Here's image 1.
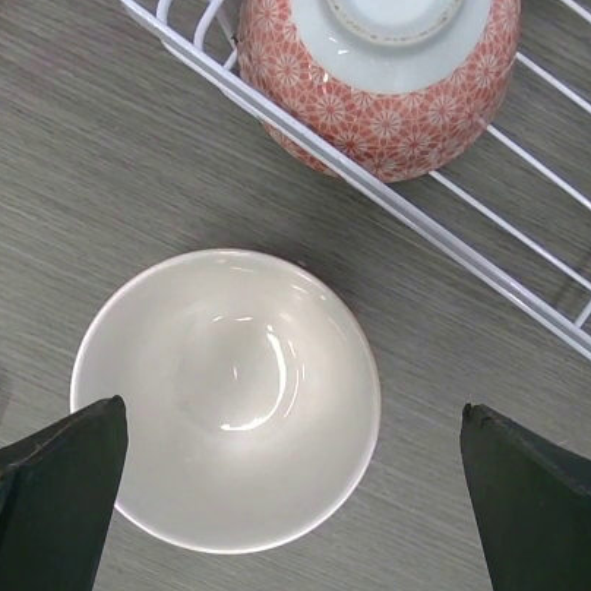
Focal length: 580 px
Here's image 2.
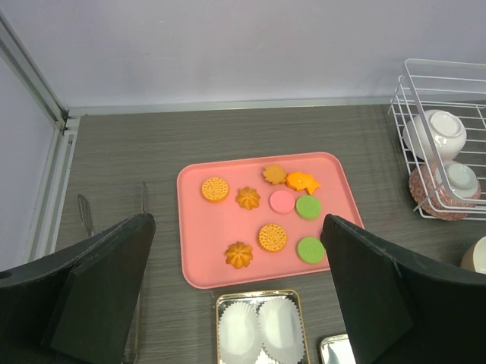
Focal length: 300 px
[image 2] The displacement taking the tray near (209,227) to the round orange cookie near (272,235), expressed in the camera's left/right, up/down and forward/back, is 0.102 m right, 0.012 m down and 0.011 m back.
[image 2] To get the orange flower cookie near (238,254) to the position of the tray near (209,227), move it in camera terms 0.048 m left, 0.038 m up and 0.032 m forward.
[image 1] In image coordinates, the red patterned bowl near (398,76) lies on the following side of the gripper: right.
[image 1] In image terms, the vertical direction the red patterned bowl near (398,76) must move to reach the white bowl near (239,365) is down.
